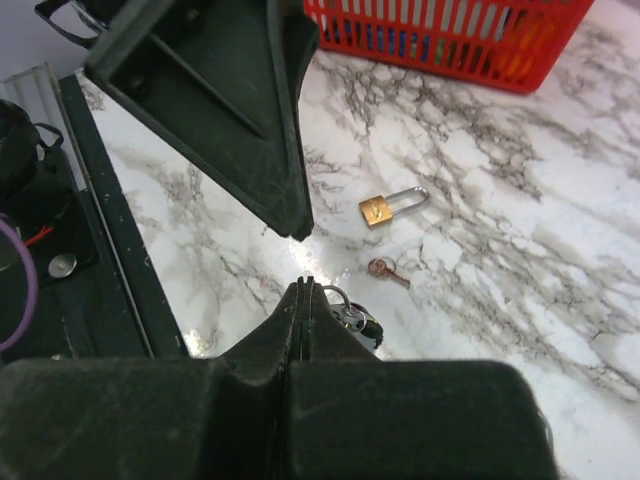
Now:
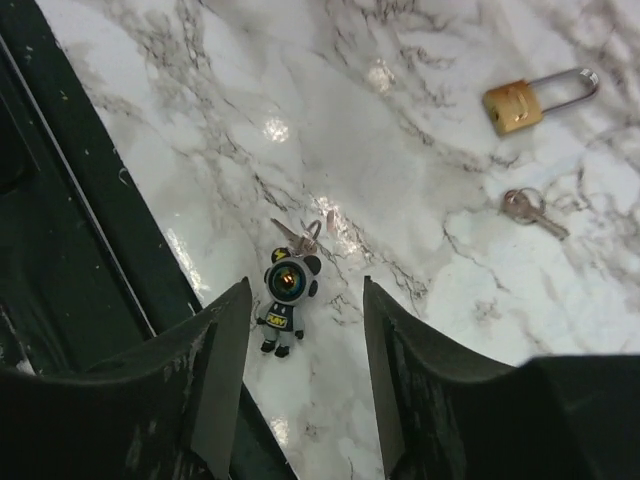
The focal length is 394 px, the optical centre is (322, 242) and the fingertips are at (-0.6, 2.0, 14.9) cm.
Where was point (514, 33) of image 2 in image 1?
[380, 170]
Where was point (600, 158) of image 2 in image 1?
[434, 238]
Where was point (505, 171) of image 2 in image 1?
[372, 248]
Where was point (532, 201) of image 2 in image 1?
[388, 265]
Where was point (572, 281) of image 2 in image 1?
[415, 313]
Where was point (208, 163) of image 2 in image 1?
[195, 251]
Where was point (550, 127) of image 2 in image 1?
[402, 221]
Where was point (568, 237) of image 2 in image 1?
[412, 286]
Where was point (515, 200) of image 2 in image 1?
[376, 265]
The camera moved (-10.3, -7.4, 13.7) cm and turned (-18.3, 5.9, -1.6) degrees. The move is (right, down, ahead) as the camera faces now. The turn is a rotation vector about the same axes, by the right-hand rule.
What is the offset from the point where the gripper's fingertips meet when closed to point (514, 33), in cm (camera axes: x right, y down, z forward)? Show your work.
Same point in image 1: (380, 170)
Lens distortion: small
Corrected for the turn = (380, 170) rotated by (18.3, -5.9, 1.6) degrees = (347, 30)
Parallax in x = 347 - 514 = -167 px
Pixels from centre = 347 - 322 = 25 px
Depth = (focal length * move right - pixels from centre * move ahead) / parallax = (394 * (-10.3) - 25 * 13.7) / (-167) = (-4058.2 - 342.5) / (-167) = -4400.7 / (-167) = 26.4 cm
Right of the camera ≈ 13.0 cm
Down from the camera ≈ -14.2 cm
From the fingertips = (right, down, depth) - fingertips = (13.0, -14.2, 26.4) - (-0.6, 2.0, 14.9) = (13.6, -16.2, 11.5) cm
Between the fingers? no
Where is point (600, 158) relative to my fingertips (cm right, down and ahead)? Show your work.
Same point in image 1: (434, 238)
Lens distortion: small
Corrected for the turn = (434, 238) rotated by (18.3, -5.9, 1.6) degrees = (398, 112)
Parallax in x = 398 - 600 = -202 px
Pixels from centre = 398 - 322 = 76 px
Depth = (focal length * move right - pixels from centre * move ahead) / parallax = (394 * (-10.3) - 76 * 13.7) / (-202) = (-4058.2 - 1041.2) / (-202) = -5099.4 / (-202) = 25.2 cm
Right of the camera ≈ 18.0 cm
Down from the camera ≈ -5.4 cm
From the fingertips = (right, down, depth) - fingertips = (18.0, -5.4, 25.2) - (-0.6, 2.0, 14.9) = (18.6, -7.4, 10.3) cm
Between the fingers? no
